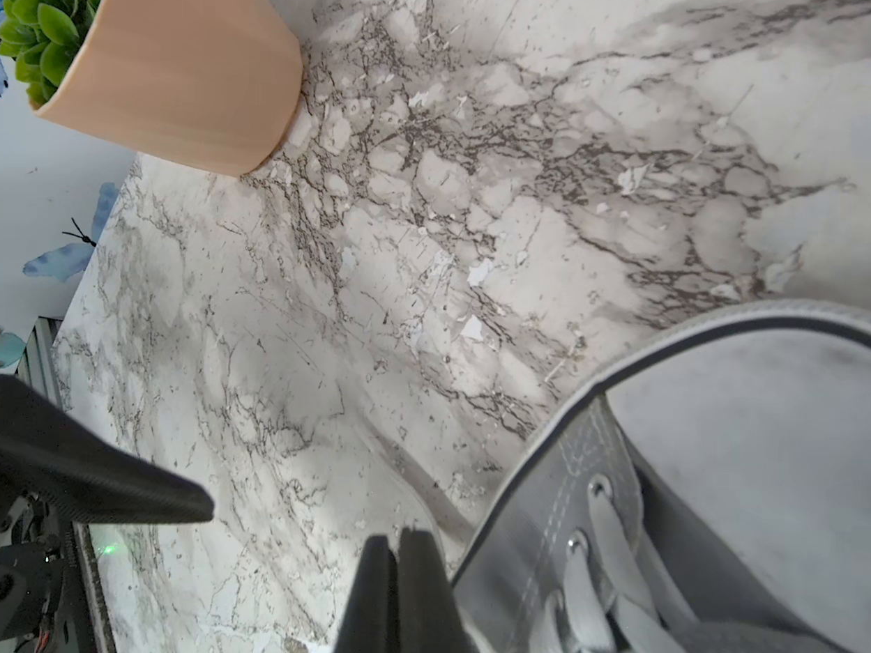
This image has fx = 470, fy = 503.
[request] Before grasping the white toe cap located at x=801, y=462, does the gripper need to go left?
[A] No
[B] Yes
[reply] [A]
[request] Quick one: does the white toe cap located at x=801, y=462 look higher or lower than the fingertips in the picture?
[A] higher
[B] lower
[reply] [A]
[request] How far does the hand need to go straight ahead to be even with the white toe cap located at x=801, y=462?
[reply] 1.1 cm
